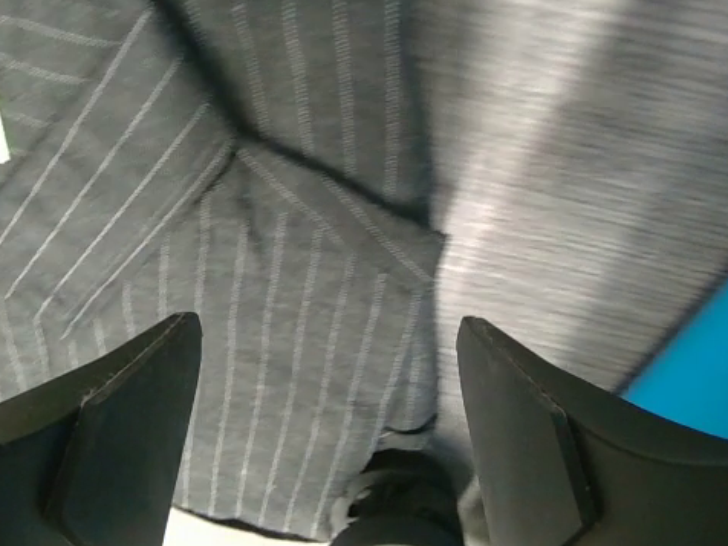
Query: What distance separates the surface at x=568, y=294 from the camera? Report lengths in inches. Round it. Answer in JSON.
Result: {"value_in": 8}
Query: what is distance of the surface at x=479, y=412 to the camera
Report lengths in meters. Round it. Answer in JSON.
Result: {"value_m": 0.13}
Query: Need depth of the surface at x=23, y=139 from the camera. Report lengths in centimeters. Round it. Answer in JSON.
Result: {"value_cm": 16}
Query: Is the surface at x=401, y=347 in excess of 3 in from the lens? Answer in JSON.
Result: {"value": true}
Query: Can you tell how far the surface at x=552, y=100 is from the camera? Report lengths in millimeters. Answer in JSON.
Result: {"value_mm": 162}
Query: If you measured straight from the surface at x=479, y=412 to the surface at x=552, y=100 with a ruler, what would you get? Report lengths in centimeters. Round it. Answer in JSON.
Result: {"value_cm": 9}
